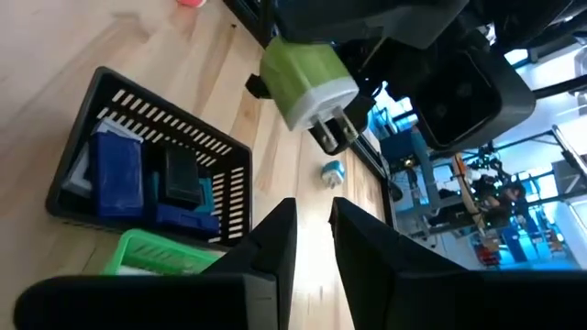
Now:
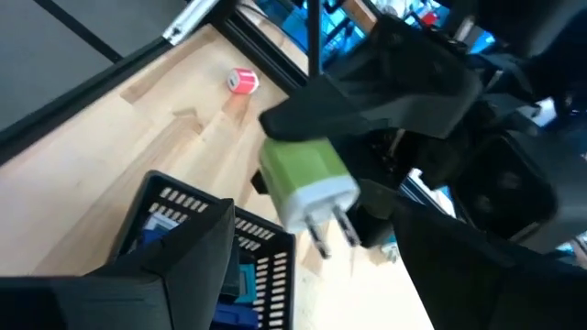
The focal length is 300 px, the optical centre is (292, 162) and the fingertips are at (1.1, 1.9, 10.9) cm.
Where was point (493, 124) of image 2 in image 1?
[461, 39]
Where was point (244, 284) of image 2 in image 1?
[203, 196]
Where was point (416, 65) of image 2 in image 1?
out of view
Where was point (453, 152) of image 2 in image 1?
[424, 65]
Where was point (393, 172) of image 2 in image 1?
[368, 83]
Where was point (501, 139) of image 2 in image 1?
[464, 54]
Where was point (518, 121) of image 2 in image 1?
[477, 38]
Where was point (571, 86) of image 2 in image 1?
[512, 8]
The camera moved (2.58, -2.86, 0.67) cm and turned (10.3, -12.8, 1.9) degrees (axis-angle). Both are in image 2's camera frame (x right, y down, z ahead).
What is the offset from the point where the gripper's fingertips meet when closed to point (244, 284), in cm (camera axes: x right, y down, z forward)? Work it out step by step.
Match in image 1: (203, 196)
Lens distortion: small
Corrected for the turn = (203, 196) rotated by (-10.3, 12.8, -1.9) degrees = (273, 252)
Parallax in y = 252 − 284 = -32 px
Pixels from centre = 252 − 162 = 90 px
Depth = (focal length × move down − pixels from centre × move ahead) / parallax = (300 × (-2.86) − 90 × 0.67) / (-32) = (-858 − 60.3) / (-32) = -918.3 / (-32) = 28.7 cm
Right of the camera = (x − centre x) × depth / focal length = (244 − 292) × 28.7 / 300 = -4.6 cm
Down from the camera = (y − centre y) × depth / focal length = (284 − 162) × 28.7 / 300 = 11.7 cm
Offset = (right, down, depth) − fingertips = (-4.6, 11.7, 28.7) − (1.1, 1.9, 10.9) = (-5.7, 9.8, 17.8) cm
Between the fingers? no
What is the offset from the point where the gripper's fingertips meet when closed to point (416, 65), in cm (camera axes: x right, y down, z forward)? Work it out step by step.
Match in image 1: out of view, so can't triangulate
Depth by eye ≈ 12.5 cm
Right of the camera = (x − centre x) × depth / focal length = (416 − 292) × 12.5 / 300 = 5.2 cm
Down from the camera = (y − centre y) × depth / focal length = (65 − 162) × 12.5 / 300 = -4.0 cm
Offset = (right, down, depth) − fingertips = (5.2, -4.0, 12.5) − (1.1, 1.9, 10.9) = (4.1, -5.9, 1.6) cm
Between the fingers? no
